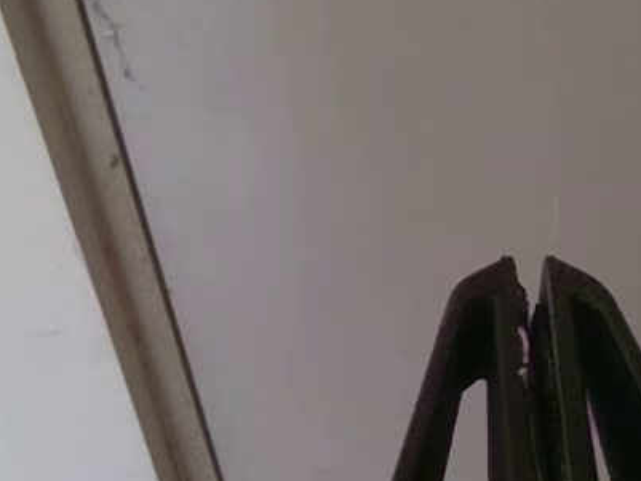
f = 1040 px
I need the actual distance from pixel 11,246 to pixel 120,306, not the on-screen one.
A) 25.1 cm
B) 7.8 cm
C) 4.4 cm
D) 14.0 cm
B
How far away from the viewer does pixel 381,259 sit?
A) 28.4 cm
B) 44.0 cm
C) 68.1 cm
C
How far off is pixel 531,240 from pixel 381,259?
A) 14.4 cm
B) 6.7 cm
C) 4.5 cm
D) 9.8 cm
D
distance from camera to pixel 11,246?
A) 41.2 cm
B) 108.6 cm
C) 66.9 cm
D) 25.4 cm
C
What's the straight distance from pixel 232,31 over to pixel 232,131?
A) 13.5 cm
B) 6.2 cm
B
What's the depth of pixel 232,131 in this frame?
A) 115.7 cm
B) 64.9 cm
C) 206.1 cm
B
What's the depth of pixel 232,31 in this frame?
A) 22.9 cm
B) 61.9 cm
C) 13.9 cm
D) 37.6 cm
B
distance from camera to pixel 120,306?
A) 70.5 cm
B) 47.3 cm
A
